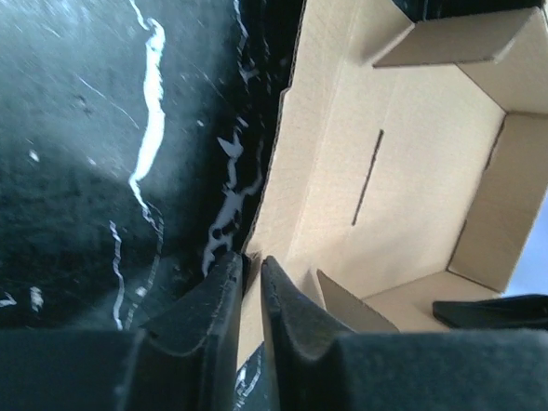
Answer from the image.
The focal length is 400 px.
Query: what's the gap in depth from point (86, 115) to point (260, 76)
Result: 1.8 in
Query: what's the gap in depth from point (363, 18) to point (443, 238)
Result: 8.5 in
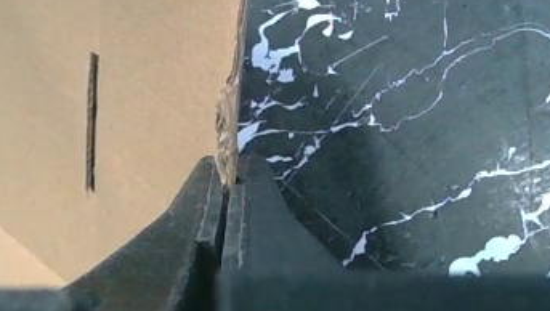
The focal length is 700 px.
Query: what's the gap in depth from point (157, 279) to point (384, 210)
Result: 7.6 in
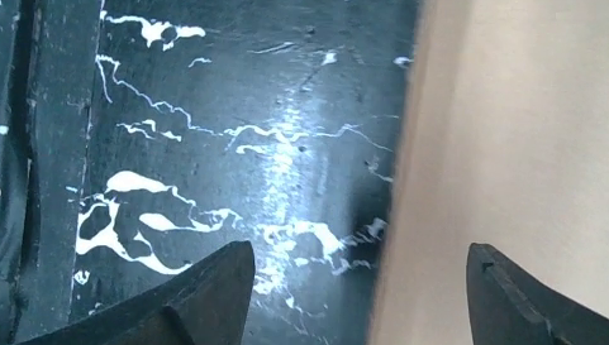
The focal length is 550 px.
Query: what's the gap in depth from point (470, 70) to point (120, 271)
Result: 1.5 in
